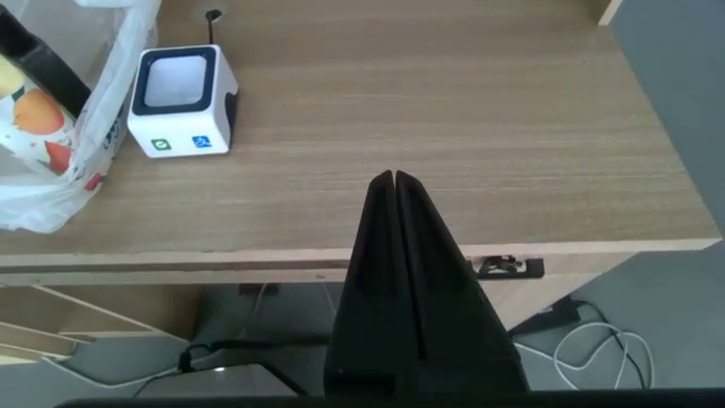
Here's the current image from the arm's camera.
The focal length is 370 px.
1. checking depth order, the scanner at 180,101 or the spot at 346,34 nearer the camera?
Closer: the scanner at 180,101
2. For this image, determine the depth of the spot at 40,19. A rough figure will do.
The camera is 436 millimeters from the spot at 40,19.
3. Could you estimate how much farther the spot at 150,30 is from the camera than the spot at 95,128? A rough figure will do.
Estimated 83 millimeters.
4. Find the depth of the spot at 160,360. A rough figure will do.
About 969 millimeters from the camera.
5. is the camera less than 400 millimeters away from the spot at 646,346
Nope.
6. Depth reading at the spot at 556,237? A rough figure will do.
Roughly 361 millimeters.
